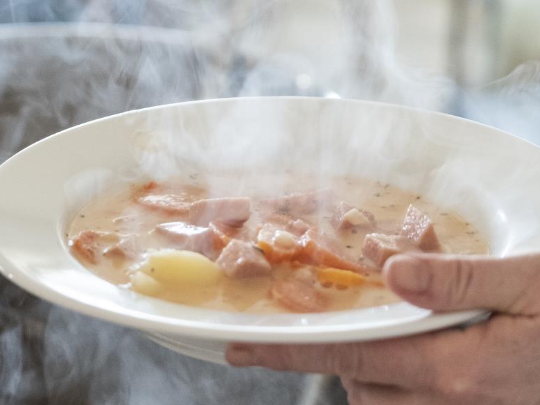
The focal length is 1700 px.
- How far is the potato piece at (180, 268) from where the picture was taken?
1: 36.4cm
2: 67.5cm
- 2: 67.5cm
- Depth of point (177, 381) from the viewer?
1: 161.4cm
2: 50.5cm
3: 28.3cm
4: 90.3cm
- 4: 90.3cm
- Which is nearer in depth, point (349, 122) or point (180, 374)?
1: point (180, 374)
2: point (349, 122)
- 2: point (349, 122)
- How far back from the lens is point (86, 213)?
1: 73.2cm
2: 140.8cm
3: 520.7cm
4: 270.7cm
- 1: 73.2cm
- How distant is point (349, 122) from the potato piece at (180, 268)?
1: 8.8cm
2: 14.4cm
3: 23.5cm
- 2: 14.4cm
